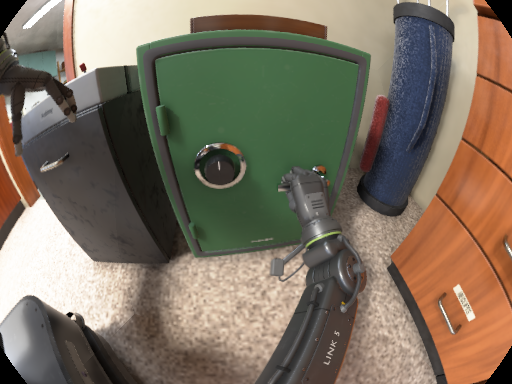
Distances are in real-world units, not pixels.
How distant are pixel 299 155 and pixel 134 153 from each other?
36.6cm

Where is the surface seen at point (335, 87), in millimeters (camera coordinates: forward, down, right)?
(268, -191, 145)

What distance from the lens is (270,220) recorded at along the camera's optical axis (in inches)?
17.86

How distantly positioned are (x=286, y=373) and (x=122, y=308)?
51.2cm

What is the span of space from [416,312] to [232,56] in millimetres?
752

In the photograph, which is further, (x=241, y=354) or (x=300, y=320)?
(x=241, y=354)

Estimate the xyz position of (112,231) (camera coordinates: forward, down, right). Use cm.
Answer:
(36.4, 10.5, -38.1)

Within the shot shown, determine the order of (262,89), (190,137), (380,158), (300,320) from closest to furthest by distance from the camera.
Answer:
(300,320) → (262,89) → (190,137) → (380,158)

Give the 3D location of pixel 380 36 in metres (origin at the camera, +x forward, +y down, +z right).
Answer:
(0.476, -0.742, 0.594)

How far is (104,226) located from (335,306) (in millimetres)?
522

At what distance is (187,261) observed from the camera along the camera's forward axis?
49.8cm

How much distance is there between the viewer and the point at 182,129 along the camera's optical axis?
276 mm

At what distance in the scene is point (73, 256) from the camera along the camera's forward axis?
1.410ft

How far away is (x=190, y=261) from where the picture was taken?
49.9 centimetres

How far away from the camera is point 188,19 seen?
393mm

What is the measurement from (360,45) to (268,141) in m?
0.744

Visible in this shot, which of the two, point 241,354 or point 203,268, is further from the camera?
point 203,268

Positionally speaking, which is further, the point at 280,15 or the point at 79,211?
the point at 280,15

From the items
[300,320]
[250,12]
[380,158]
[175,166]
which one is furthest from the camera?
[380,158]

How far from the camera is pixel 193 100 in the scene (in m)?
0.250

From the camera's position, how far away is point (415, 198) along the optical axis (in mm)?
710

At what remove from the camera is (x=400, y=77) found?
0.390 meters

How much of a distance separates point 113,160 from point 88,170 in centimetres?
7.8
